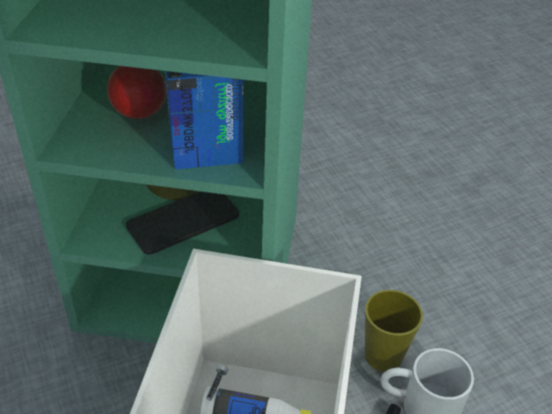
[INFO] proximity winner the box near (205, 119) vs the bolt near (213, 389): The box
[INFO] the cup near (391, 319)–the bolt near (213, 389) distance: 27.0 cm
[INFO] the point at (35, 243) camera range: 111.6 cm
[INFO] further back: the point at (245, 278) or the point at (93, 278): The point at (93, 278)
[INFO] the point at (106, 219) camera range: 92.6 cm
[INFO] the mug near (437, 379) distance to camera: 93.5 cm
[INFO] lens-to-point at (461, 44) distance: 163.6 cm
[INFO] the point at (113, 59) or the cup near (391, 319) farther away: The cup near (391, 319)
